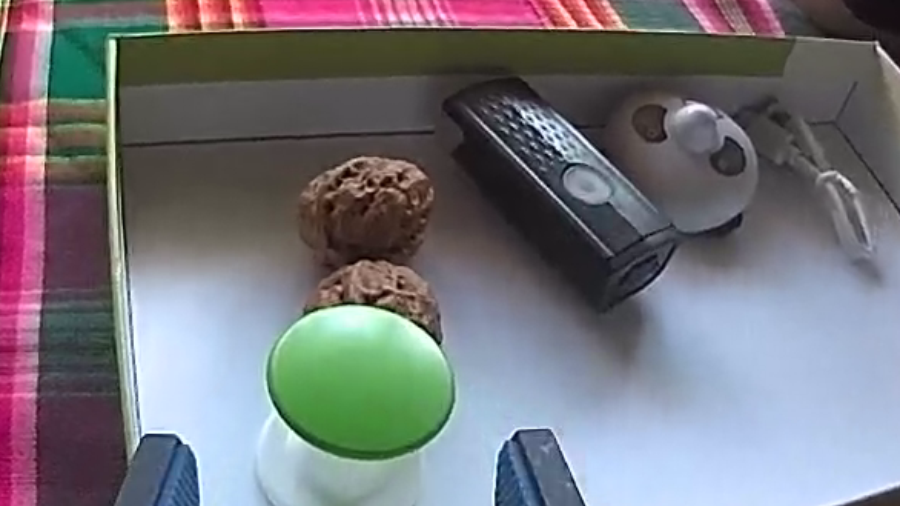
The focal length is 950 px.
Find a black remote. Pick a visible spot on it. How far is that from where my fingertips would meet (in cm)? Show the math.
Where the fingertips would meet: pixel (340, 465), depth ~ 13.1 cm
Black remote: pixel (569, 202), depth ~ 21.8 cm
Ahead = object depth - fingertip depth = 21.8 - 13.1 = 8.7 cm
Right of the fingertips ~ 5.3 cm
Down from the fingertips ~ -3.9 cm
Distance = sqrt(ahead**2 + right**2 + down**2) = sqrt(8.7**2 + 5.3**2 + (-3.9)**2) = 10.9 cm
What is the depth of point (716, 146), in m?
0.244
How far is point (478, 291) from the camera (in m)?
0.224
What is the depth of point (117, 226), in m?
0.178
